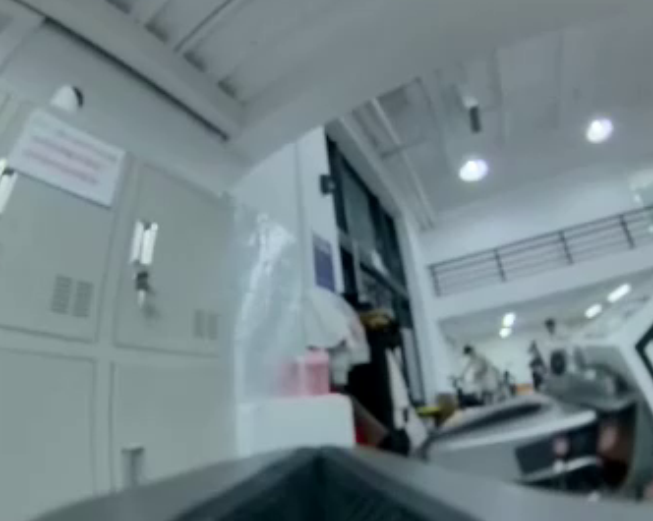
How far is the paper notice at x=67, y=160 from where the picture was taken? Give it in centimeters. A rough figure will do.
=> 45 cm
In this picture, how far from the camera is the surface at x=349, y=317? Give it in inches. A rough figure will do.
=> 59 in
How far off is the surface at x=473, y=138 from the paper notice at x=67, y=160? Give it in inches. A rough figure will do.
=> 226 in
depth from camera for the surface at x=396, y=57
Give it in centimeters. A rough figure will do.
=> 121 cm
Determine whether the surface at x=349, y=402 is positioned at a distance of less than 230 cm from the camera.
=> yes
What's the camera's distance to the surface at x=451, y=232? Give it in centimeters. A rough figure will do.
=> 638 cm
